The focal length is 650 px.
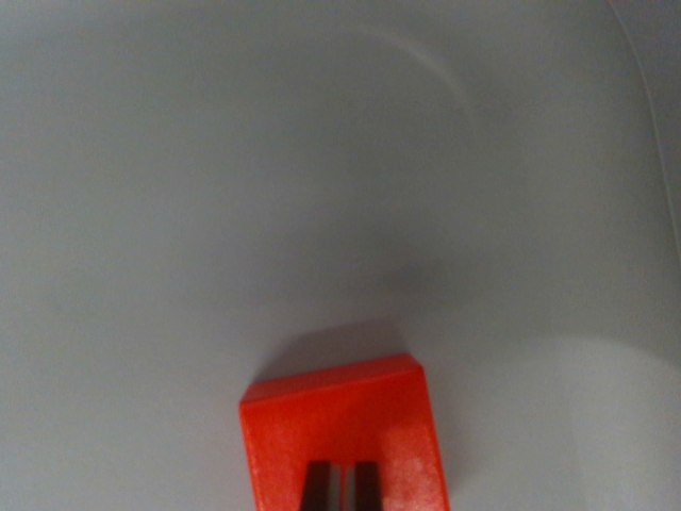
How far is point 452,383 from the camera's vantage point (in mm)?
172

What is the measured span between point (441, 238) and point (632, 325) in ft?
0.183

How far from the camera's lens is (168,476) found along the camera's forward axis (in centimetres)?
16.9

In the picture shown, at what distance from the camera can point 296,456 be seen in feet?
0.492

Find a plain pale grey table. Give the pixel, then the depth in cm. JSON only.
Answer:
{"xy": [319, 160], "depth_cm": 16.9}

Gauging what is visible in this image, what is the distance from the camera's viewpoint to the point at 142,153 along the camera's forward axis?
16.7 cm

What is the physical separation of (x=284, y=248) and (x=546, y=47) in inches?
3.37

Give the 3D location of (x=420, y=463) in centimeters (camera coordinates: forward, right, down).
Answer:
(15.1, 1.8, 4.7)

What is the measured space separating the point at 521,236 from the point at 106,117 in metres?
0.111

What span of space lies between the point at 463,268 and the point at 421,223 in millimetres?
16

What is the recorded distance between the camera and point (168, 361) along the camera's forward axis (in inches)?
6.63

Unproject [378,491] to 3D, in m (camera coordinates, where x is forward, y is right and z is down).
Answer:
(0.130, 0.007, 0.045)

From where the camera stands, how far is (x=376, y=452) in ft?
0.494

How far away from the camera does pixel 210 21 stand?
0.167m

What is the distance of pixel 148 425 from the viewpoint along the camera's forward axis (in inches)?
6.63
